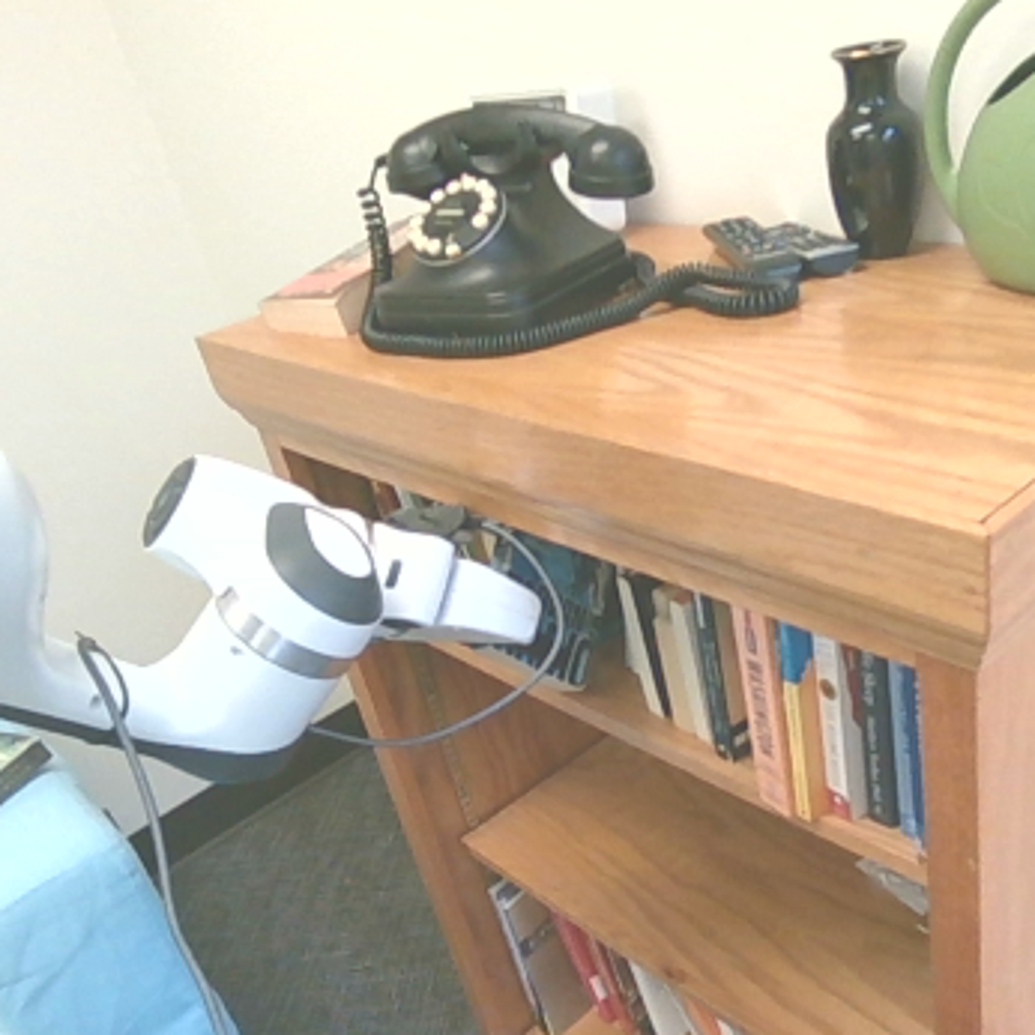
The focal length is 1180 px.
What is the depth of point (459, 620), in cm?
82.9
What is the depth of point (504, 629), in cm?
84.8
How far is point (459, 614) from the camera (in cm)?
83.0
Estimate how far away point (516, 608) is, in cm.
85.4
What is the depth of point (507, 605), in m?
0.849
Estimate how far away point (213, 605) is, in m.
0.737
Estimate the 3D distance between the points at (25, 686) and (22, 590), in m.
0.077
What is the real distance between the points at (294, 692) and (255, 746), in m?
0.046
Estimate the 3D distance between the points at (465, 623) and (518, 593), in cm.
4.8
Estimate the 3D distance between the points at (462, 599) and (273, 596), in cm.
15.1
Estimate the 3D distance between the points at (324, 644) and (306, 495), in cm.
13.6
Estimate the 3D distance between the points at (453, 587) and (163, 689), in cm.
20.1
